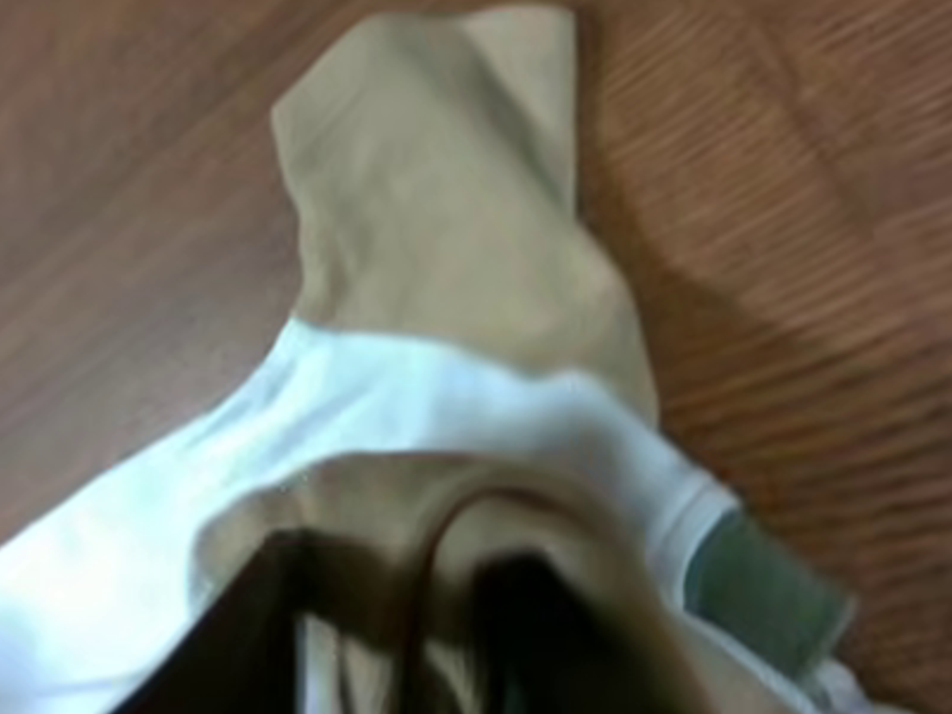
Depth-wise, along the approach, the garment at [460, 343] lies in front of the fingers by 5.8 centimeters.
